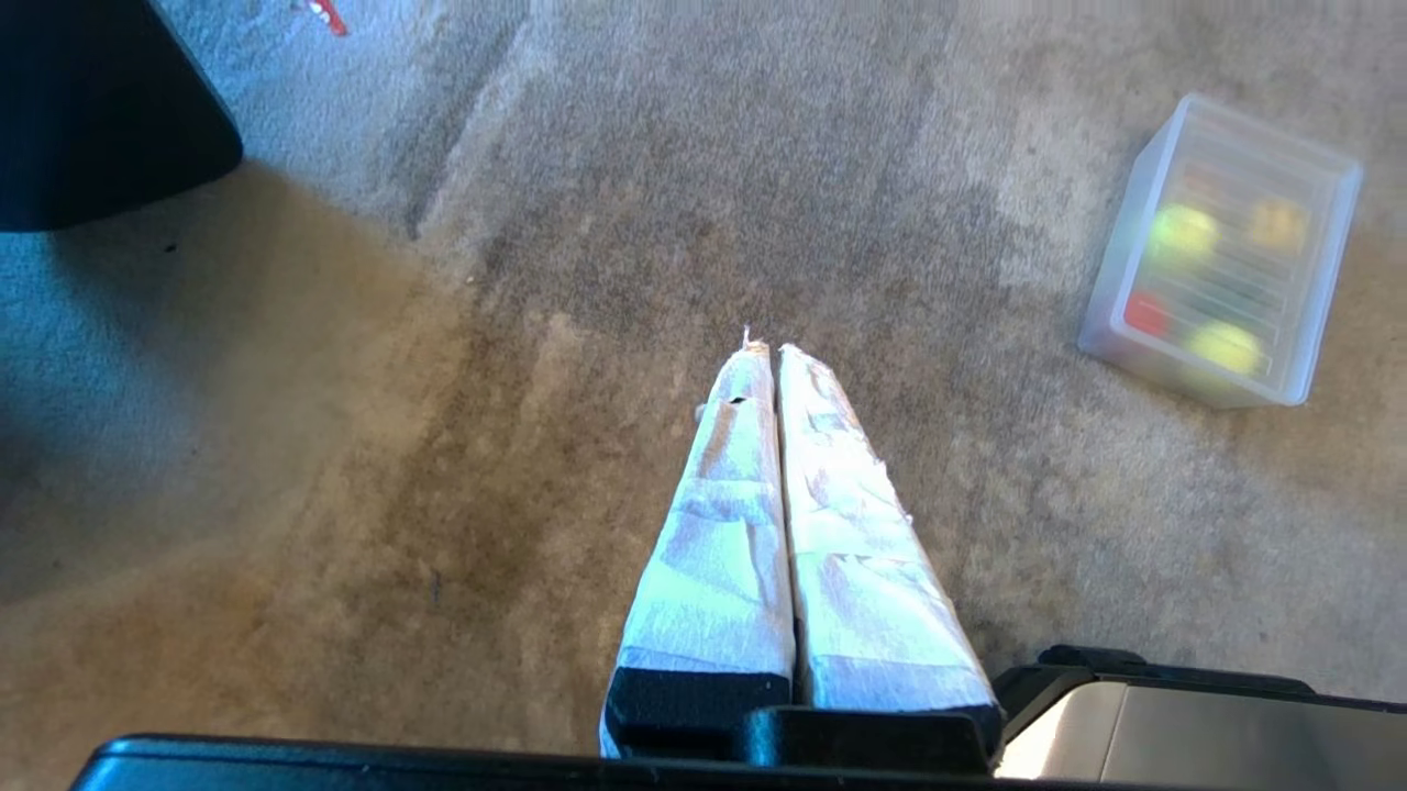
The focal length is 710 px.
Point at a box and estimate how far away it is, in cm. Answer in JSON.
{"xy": [1110, 285], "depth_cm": 66.8}
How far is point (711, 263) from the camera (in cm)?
69.7
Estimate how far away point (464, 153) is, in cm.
71.4
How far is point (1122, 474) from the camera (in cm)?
67.1
